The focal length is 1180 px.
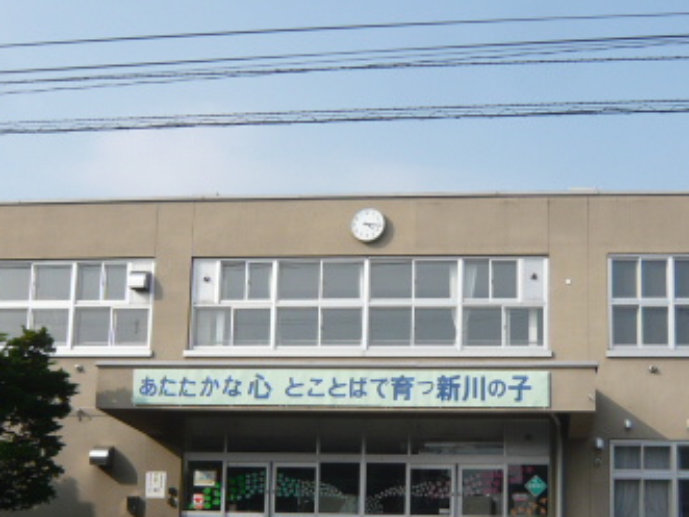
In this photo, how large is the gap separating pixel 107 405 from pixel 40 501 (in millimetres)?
2126

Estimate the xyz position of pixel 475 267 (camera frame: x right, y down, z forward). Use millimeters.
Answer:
(2715, 193, 24428)

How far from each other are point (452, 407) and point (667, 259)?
576 centimetres

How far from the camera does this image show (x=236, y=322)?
82.8 feet

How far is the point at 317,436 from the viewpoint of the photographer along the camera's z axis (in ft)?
79.9

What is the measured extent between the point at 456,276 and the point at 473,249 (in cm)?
66

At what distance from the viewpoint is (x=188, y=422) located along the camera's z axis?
2466 centimetres

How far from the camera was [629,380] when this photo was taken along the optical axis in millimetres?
23200

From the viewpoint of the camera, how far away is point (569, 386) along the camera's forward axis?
21.1 m

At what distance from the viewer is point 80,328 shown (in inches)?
1013

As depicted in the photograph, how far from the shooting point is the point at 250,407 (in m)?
22.2

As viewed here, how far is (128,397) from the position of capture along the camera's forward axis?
2273 cm

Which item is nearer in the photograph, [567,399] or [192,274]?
[567,399]

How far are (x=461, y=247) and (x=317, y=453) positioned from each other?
5185 mm

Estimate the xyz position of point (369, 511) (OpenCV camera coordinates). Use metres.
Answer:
(0.50, 5.14, 23.82)

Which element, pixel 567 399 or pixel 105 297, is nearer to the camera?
pixel 567 399

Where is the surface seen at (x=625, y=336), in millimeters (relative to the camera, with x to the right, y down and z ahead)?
(5692, 1572, 23607)

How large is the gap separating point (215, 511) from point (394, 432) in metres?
4.08

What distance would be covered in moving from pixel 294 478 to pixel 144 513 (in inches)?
125

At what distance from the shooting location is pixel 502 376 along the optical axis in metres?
21.4
